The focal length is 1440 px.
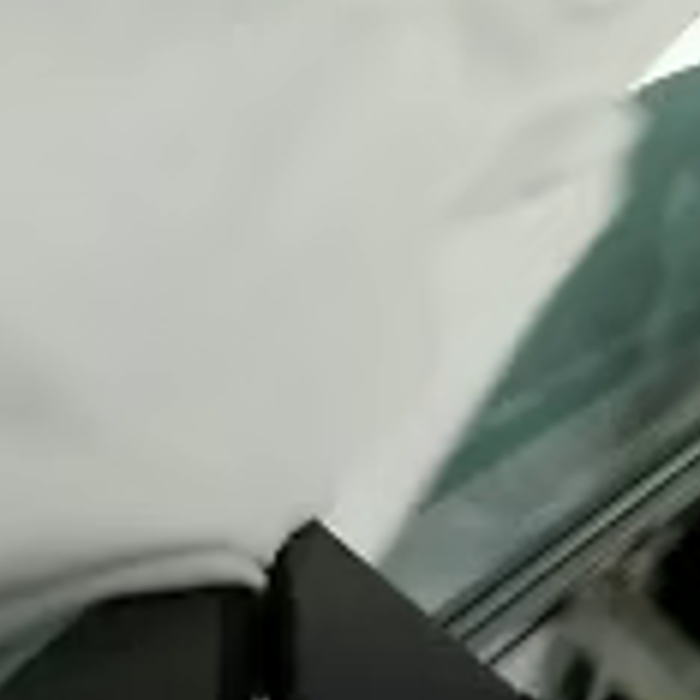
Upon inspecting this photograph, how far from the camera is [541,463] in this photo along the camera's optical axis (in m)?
0.45

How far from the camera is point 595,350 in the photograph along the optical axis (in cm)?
43.6

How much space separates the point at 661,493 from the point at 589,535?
0.04 m

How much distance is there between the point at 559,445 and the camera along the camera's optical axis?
452mm

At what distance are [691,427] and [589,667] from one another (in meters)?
0.10

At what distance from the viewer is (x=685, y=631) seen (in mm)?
538

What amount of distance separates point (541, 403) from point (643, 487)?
11.9 cm

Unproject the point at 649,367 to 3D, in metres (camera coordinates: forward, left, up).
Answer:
(0.481, -0.099, -0.006)

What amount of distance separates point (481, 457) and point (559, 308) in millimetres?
48

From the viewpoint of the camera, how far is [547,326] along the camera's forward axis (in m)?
0.40

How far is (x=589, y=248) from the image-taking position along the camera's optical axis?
39.1cm

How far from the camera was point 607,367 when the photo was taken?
0.45 m

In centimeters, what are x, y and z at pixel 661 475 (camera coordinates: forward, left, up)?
(53.5, -11.4, -4.6)

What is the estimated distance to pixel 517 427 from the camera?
1.374ft

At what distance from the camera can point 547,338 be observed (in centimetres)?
40.2

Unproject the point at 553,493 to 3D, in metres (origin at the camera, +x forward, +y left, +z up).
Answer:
(0.468, -0.065, -0.046)
